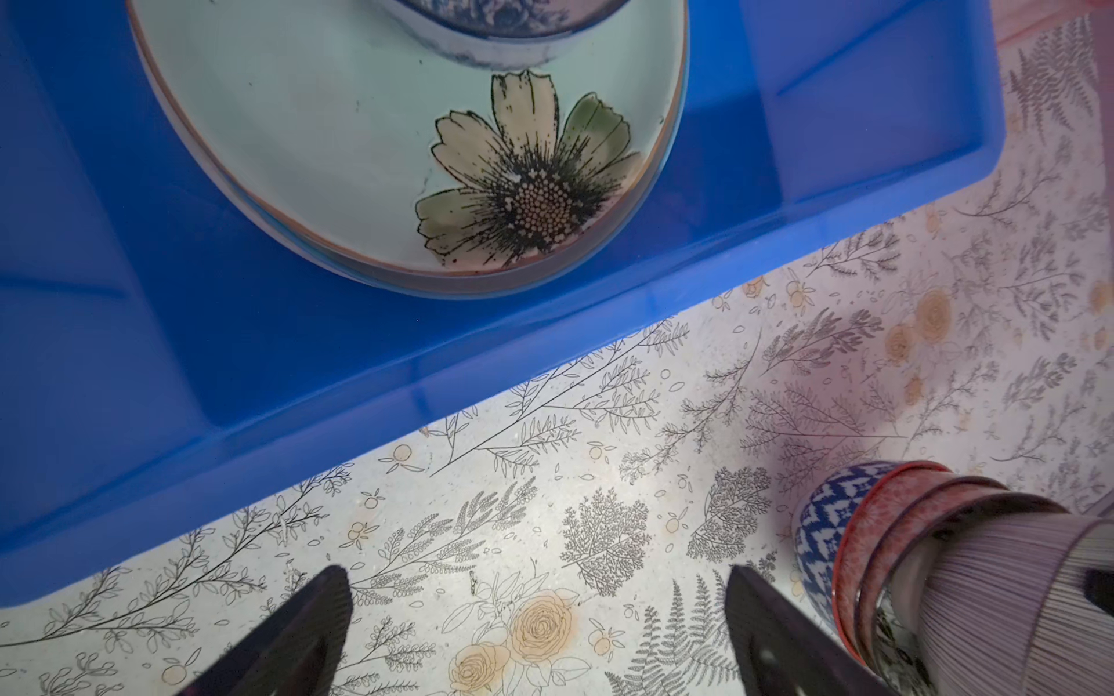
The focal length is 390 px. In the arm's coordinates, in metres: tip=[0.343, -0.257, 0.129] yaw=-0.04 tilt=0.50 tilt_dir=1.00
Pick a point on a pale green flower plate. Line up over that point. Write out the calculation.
Pale green flower plate: pixel (361, 151)
Spot straight below the gripper: (476, 457)
Gap right in the picture ≈ -0.048 m
Gap up in the picture ≈ 0.126 m
Picture right, in the arm's axes = (cos(yaw), sin(yaw)) = (cos(-0.04), sin(-0.04)) = (0.999, -0.040)
Picture up, in the arm's axes = (-sin(yaw), cos(yaw)) = (0.040, 0.999)
Move = gap right × picture right + gap up × picture up = -0.048 × (0.999, -0.040) + 0.126 × (0.040, 0.999) = (-0.043, 0.128) m
Goal = tip + move = (0.343, -0.257) + (-0.043, 0.128) = (0.300, -0.129) m
Length of the move = √((-0.043)² + 0.128²) = 0.135 m
Lined up already (within 0.02 m)? 0.135 ≥ 0.02, so no
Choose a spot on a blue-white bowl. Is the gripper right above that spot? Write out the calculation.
Blue-white bowl: pixel (820, 518)
Spot straight below the gripper: (476, 457)
Gap right in the picture ≈ 0.200 m
Gap up in the picture ≈ -0.039 m
Picture right, in the arm's axes = (cos(yaw), sin(yaw)) = (cos(-0.04), sin(-0.04)) = (0.999, -0.040)
Picture up, in the arm's axes = (-sin(yaw), cos(yaw)) = (0.040, 0.999)
Move = gap right × picture right + gap up × picture up = 0.200 × (0.999, -0.040) + (-0.039) × (0.040, 0.999) = (0.198, -0.047) m
Goal = tip + move = (0.343, -0.257) + (0.198, -0.047) = (0.541, -0.304) m
Length of the move = √(0.198² + (-0.047)²) = 0.204 m
Lined up (within 0.02 m)? 0.204 ≥ 0.02, so no
